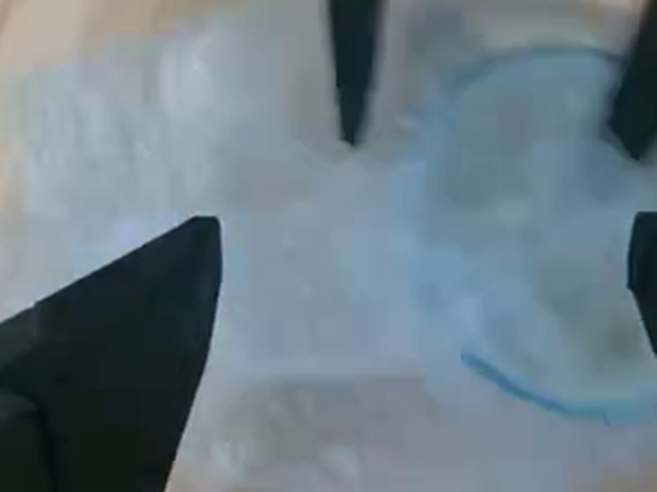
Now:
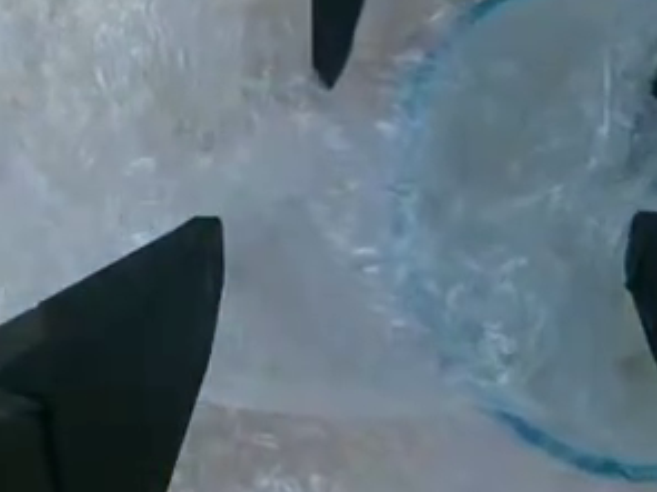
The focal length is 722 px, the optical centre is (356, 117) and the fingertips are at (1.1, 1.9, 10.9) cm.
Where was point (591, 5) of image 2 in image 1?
[549, 72]
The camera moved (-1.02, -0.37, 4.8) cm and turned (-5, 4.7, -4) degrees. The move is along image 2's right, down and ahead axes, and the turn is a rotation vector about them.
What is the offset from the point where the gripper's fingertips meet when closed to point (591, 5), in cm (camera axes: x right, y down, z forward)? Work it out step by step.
Match in image 1: (549, 72)
Lens distortion: small
Without the rotation = (549, 72) rotated by (5, -4.7, 4) degrees = (493, 21)
Disparity in x = 493 - 591 = -98 px
Pixels from centre = 493 - 356 = 137 px
Depth = (focal length · move right - pixels from centre · move ahead) / disparity = (722 · (-1.02) - 137 · 4.8) / (-98) = (-736.44 - 657.6) / (-98) = -1394.04 / (-98) = 14.2 cm
Right of the camera = (x - centre x) · depth / focal length = (591 - 356) · 14.2 / 722 = 4.6 cm
Down from the camera = (y - centre y) · depth / focal length = (5 - 117) · 14.2 / 722 = -2.2 cm
Offset = (right, down, depth) - fingertips = (4.6, -2.2, 14.2) - (1.1, 1.9, 10.9) = (3.5, -4.1, 3.3) cm
Between the fingers? no
